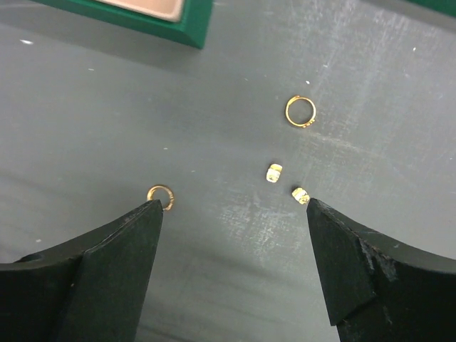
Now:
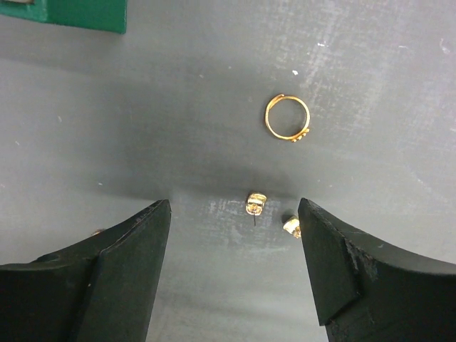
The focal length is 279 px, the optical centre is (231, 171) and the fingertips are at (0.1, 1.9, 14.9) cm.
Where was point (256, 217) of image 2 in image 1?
[272, 185]
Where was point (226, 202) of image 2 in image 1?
[252, 170]
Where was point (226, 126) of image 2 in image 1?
[258, 114]
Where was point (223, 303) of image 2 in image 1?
[240, 260]
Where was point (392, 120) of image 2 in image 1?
[373, 121]
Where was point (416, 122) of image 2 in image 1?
[390, 124]
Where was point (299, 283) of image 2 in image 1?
[303, 248]
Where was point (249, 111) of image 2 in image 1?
[275, 105]
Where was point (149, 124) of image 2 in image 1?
[208, 109]
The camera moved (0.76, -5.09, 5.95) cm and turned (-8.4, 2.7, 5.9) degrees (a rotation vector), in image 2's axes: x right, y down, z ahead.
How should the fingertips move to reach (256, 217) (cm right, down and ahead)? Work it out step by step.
In image 1: (272, 185)
Lens distortion: small
Without the rotation = (272, 185) rotated by (8.4, -2.7, -5.9) degrees = (258, 140)
Shift in y = 140 - 217 = -77 px
Pixels from centre = 140 - 171 = -31 px
Depth = (focal length * move down - pixels from centre * move ahead) / shift = (279 * (-5.09) - (-31) * 5.95) / (-77) = (-1420.11 - (-184.45)) / (-77) = -1235.66 / (-77) = 16.0 cm
Right of the camera = (x - centre x) * depth / focal length = (256 - 231) * 16.0 / 279 = 1.4 cm
Down from the camera = (y - centre y) * depth / focal length = (217 - 171) * 16.0 / 279 = 2.6 cm
Offset = (right, down, depth) - fingertips = (1.4, 2.6, 16.0) - (0.1, 1.9, 14.9) = (1.3, 0.7, 1.1) cm
Between the fingers? maybe
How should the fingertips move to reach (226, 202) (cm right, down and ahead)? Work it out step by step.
In image 1: (252, 170)
Lens distortion: small
Without the rotation = (252, 170) rotated by (8.4, -2.7, -5.9) degrees = (237, 127)
Shift in y = 127 - 202 = -75 px
Pixels from centre = 127 - 171 = -44 px
Depth = (focal length * move down - pixels from centre * move ahead) / shift = (279 * (-5.09) - (-44) * 5.95) / (-75) = (-1420.11 - (-261.8)) / (-75) = -1158.31 / (-75) = 15.4 cm
Right of the camera = (x - centre x) * depth / focal length = (226 - 231) * 15.4 / 279 = -0.3 cm
Down from the camera = (y - centre y) * depth / focal length = (202 - 171) * 15.4 / 279 = 1.7 cm
Offset = (right, down, depth) - fingertips = (-0.3, 1.7, 15.4) - (0.1, 1.9, 14.9) = (-0.4, -0.2, 0.5) cm
Between the fingers? maybe
